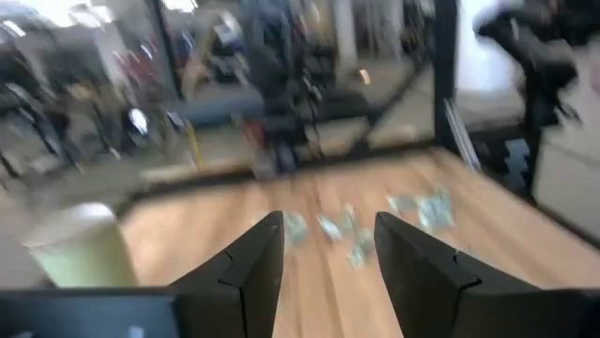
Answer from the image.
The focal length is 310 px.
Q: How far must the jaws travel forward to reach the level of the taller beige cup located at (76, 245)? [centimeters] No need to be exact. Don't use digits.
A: twenty centimetres
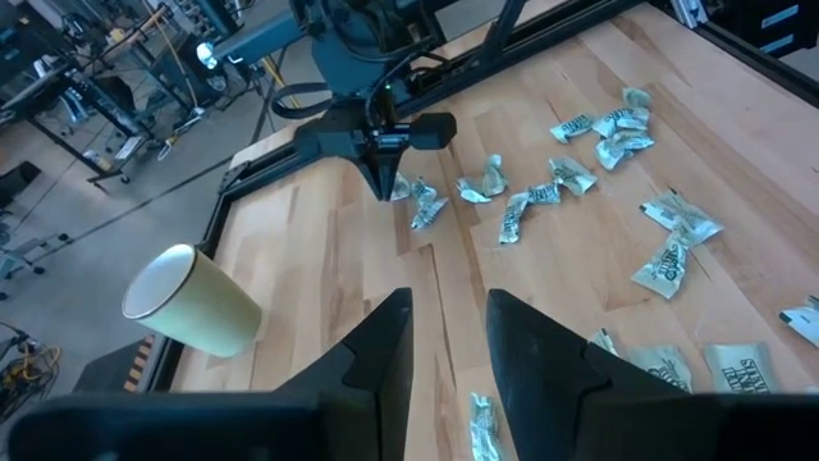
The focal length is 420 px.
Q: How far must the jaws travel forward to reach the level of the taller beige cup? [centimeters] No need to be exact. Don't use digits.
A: twenty-seven centimetres
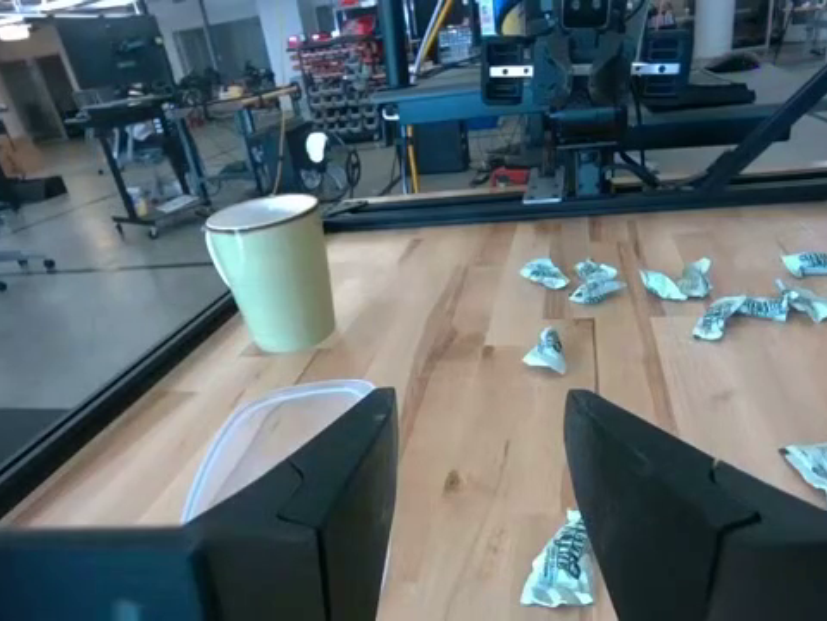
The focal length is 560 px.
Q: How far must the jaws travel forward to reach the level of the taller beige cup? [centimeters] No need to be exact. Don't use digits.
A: twenty-seven centimetres
